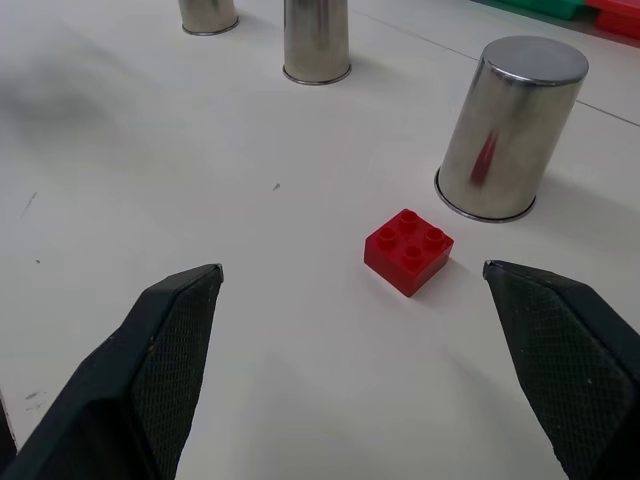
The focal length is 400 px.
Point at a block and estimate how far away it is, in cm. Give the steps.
Location: (409, 251)
Endpoints: (379, 227), (435, 273)
Size in the image = sqrt((435 - 379)**2 + (273 - 227)**2) = 72 px
True size ~ 3.6 cm
Distance from the camera = focal length * true size / size in the image = 400 * 3.6 / 72 = 20.0 cm
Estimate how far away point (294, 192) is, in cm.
24.6
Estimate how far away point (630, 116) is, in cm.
28.5
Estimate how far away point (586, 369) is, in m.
0.06
